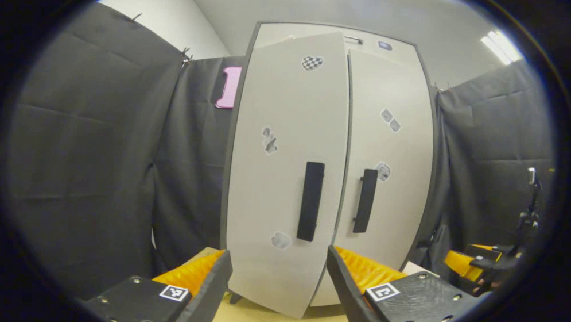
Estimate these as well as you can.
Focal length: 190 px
**Question:** In this picture, how far from the camera is the shoe cabinet at (279, 35)? Tell me briefly.
**Answer:** It's 48.6 cm away.

**Question:** Which has more distance from the camera: the point at (240, 168) or the point at (158, 76)? Tell me briefly.
**Answer:** The point at (158, 76) is farther.

**Question:** The point at (242, 98) vs the point at (131, 175): is the first one nearer the camera? True or false?
**Answer:** True

**Question:** Which one is deeper in the image, the point at (364, 57) or the point at (195, 161)? Tell me briefly.
**Answer:** That would be the point at (195, 161).

**Question:** what depth is the point at (308, 23) at
Tell me briefly.
**Answer:** Depth: 47.2 cm.

**Question:** For the log: distance between the point at (364, 57) and the shoe cabinet at (279, 35)? Tell me briefly.
**Answer:** 29.9 cm or so.

